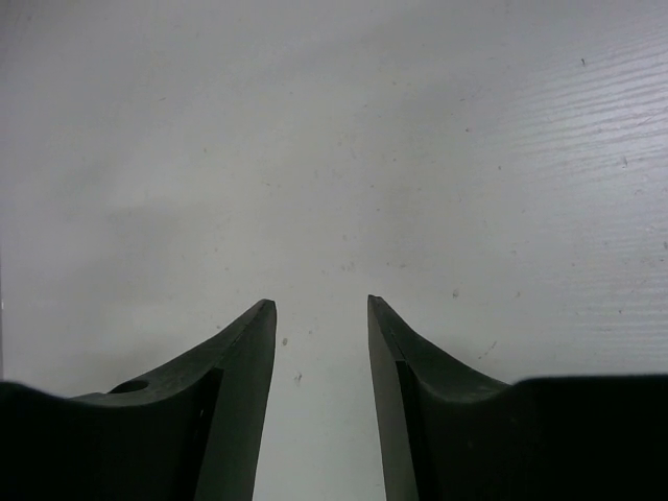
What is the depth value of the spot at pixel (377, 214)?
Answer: about 25.3 cm
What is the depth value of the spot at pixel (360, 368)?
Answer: about 25.9 cm
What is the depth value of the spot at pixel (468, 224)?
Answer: about 22.3 cm
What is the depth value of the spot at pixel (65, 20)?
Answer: about 48.1 cm
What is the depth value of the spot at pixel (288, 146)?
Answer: about 29.2 cm
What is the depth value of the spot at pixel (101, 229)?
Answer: about 43.0 cm
